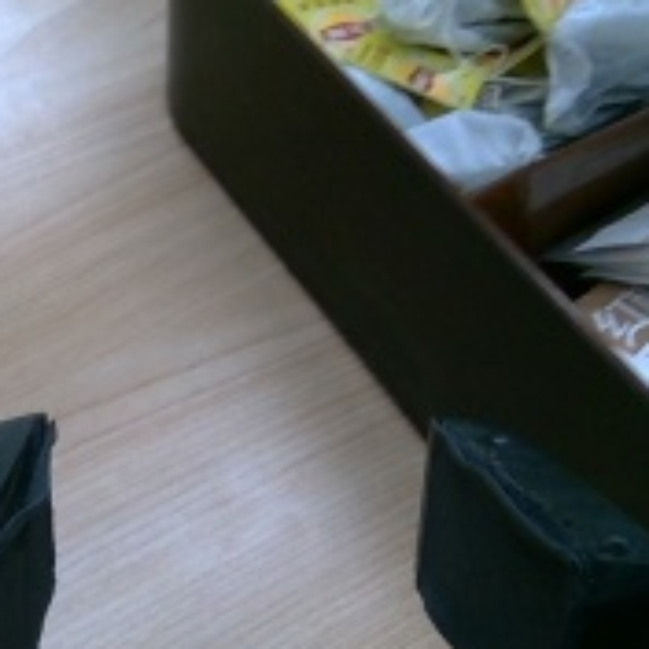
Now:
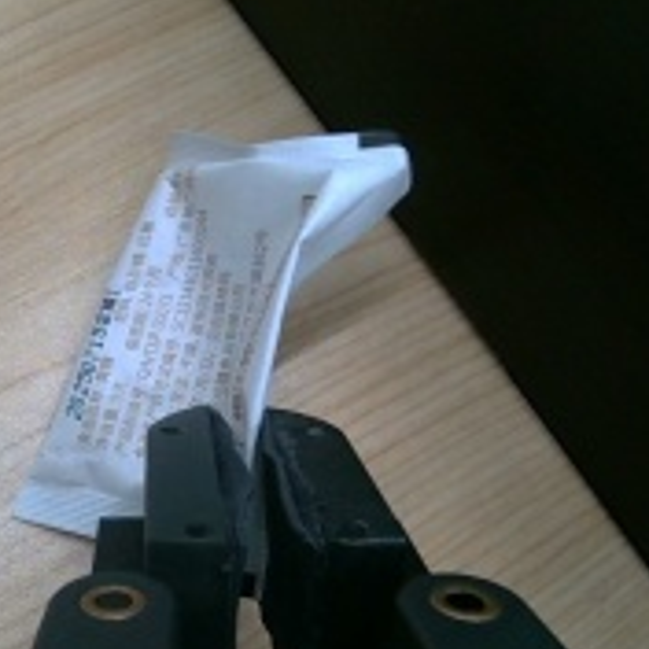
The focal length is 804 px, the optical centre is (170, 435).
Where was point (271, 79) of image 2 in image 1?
[240, 223]
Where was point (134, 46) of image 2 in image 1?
[148, 209]
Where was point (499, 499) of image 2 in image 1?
[391, 493]
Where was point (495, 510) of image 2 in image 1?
[388, 500]
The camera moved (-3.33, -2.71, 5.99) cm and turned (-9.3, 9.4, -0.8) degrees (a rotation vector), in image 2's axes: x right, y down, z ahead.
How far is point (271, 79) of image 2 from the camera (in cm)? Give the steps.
Match in image 1: (240, 223)
Lens distortion: small
Without the rotation = (240, 223) rotated by (9.3, -9.4, 0.8) degrees = (112, 76)
Disparity in x = 112 - 271 = -159 px
Pixels from centre = 112 - 170 = -58 px
Depth = (focal length · move right - pixels from centre · move ahead) / disparity = (804 · (-3.33) - (-58) · 5.99) / (-159) = (-2677.32 - (-347.42)) / (-159) = -2329.9 / (-159) = 14.7 cm
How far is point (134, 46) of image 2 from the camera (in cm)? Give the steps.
Match in image 1: (148, 209)
Lens distortion: small
Without the rotation = (148, 209) rotated by (9.3, -9.4, 0.8) degrees = (13, 53)
Disparity in x = 13 - 134 = -121 px
Pixels from centre = 13 - 170 = -157 px
Depth = (focal length · move right - pixels from centre · move ahead) / disparity = (804 · (-3.33) - (-157) · 5.99) / (-121) = (-2677.32 - (-940.43)) / (-121) = -1736.89 / (-121) = 14.4 cm
